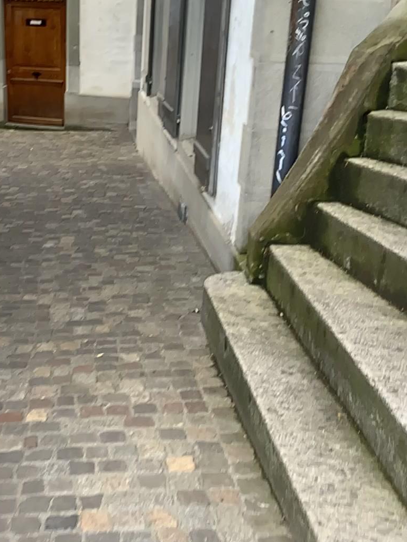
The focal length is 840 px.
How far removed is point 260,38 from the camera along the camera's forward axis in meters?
4.21

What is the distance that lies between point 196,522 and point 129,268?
266 centimetres

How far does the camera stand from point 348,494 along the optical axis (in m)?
2.35

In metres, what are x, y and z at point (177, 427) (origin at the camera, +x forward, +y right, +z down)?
(2.98, -0.09, 0.55)

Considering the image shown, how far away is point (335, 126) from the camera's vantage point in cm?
391

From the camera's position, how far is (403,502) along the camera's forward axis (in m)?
2.31

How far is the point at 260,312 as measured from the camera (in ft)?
12.0

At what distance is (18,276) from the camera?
4.81 meters

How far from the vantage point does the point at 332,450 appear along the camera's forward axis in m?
2.57

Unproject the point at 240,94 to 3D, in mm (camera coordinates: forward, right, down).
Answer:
(4384, 188, -904)

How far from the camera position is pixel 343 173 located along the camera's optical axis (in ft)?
13.1

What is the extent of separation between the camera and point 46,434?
291 centimetres

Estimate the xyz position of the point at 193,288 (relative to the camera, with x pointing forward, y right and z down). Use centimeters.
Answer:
(456, -6, 10)
